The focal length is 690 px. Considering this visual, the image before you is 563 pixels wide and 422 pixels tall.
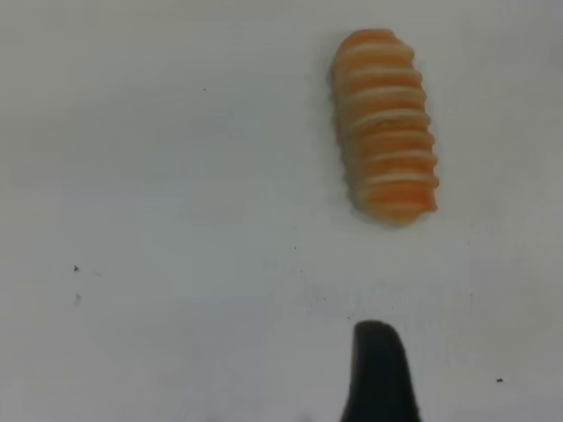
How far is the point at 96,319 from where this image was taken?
0.463 m

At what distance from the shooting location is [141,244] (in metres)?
0.481

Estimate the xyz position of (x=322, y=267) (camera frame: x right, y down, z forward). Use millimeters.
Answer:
(29, 40, 483)

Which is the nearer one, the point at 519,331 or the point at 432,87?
the point at 519,331

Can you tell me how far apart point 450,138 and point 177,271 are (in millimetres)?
226

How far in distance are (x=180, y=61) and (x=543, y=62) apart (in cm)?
28.2

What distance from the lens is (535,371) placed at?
18.40 inches

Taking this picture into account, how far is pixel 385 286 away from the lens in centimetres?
48.1

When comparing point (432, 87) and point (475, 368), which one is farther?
point (432, 87)

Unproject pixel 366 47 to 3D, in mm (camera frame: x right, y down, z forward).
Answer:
(61, -118, 500)

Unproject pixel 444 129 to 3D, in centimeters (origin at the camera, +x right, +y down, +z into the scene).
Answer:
(12.3, -6.1, 52.4)

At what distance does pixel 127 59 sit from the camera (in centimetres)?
52.8

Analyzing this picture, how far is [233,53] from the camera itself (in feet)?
1.756

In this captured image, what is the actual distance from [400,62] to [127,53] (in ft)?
0.675

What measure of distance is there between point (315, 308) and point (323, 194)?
0.085 m

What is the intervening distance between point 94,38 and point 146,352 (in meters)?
0.245

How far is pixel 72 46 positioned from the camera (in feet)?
1.734

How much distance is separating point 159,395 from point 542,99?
0.358 m

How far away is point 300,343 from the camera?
46.4cm

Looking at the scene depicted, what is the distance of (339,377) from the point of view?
45.8 centimetres
